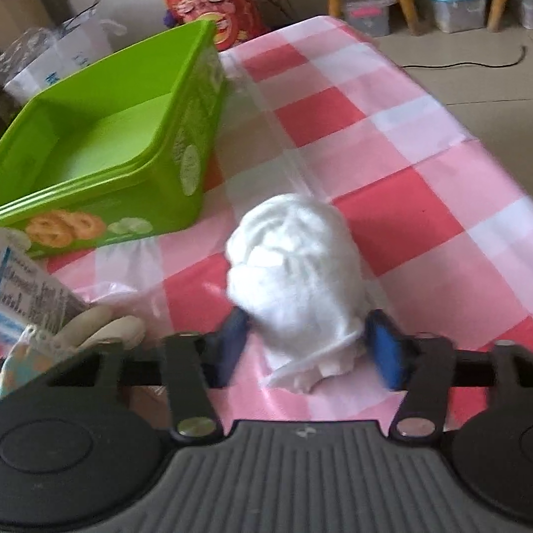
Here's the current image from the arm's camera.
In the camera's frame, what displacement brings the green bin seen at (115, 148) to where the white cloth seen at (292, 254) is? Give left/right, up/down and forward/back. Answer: 17.5 centimetres right / 8.7 centimetres down / 17.4 centimetres back.
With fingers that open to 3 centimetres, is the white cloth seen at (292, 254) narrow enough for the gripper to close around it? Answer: No.
